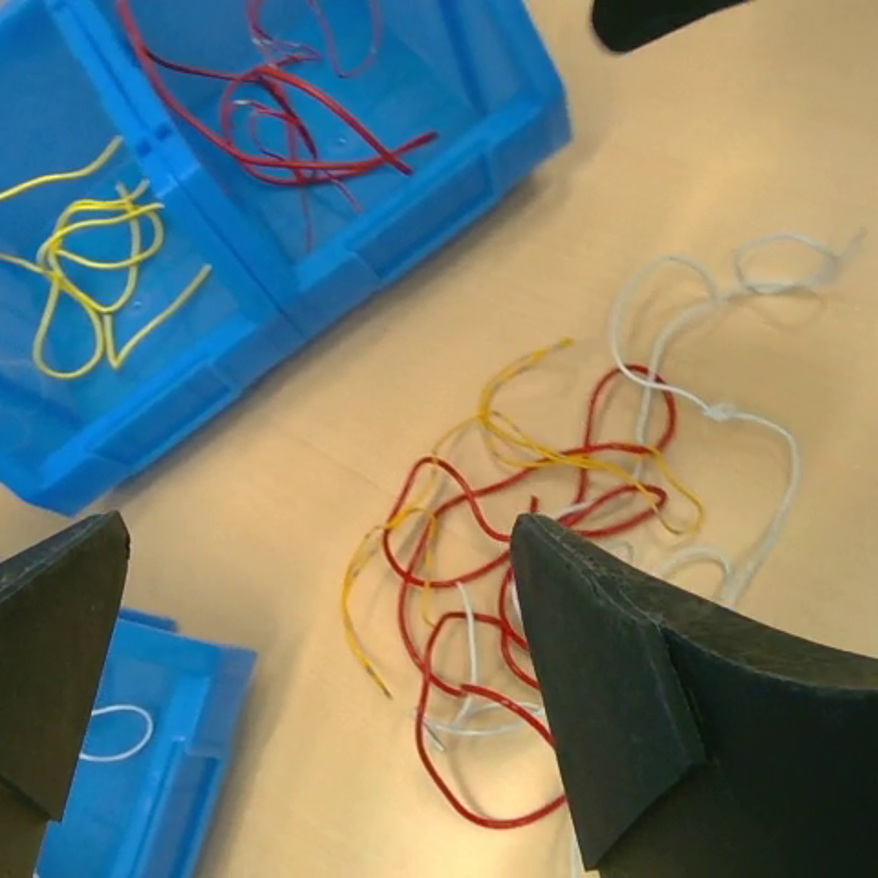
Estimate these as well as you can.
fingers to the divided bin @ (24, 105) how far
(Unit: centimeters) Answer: 38.2
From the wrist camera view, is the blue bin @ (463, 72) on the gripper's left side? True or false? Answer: false
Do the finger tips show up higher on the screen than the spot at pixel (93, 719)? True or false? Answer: true
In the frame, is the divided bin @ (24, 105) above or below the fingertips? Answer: above
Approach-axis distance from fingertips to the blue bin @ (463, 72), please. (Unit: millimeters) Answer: 284
